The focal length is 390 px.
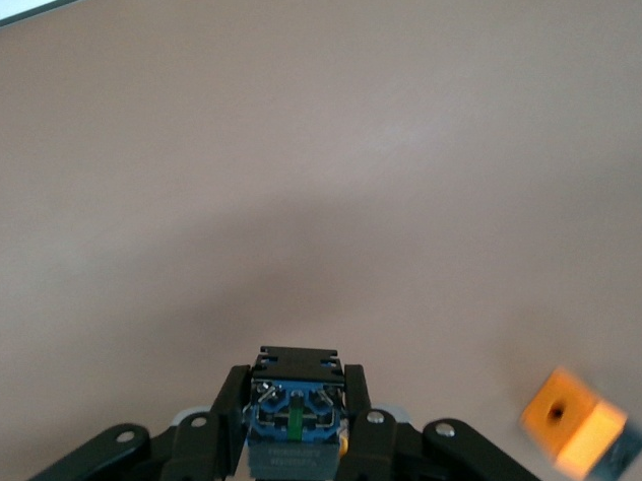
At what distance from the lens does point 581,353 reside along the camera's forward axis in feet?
1.474

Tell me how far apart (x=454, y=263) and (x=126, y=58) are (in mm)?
416

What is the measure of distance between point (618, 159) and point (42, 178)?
0.628 meters

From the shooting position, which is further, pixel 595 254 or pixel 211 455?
pixel 595 254

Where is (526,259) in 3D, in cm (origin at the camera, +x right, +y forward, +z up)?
(22.9, 43.4, -2.1)

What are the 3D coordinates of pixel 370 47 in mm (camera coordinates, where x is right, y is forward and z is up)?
(51, 404, 200)

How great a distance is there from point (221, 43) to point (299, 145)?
0.432ft

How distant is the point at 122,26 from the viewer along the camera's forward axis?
406 millimetres

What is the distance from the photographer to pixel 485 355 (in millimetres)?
452

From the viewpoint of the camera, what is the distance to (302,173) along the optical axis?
1.397ft

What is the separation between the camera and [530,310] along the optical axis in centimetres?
44.3

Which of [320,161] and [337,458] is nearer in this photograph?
[337,458]

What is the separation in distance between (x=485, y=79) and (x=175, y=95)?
326 millimetres

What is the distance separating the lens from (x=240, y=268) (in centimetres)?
44.4

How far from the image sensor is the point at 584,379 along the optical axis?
454 millimetres

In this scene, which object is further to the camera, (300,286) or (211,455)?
(300,286)

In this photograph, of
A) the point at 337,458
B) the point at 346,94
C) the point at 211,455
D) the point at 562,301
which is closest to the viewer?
the point at 211,455

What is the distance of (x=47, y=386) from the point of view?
0.472 metres

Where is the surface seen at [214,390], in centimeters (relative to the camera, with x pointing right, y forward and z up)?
(-12.7, 46.8, -17.9)

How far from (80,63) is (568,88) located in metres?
0.513

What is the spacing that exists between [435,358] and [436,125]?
0.862ft

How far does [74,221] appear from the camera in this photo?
440mm

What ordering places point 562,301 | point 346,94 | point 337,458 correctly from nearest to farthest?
point 337,458 < point 346,94 < point 562,301
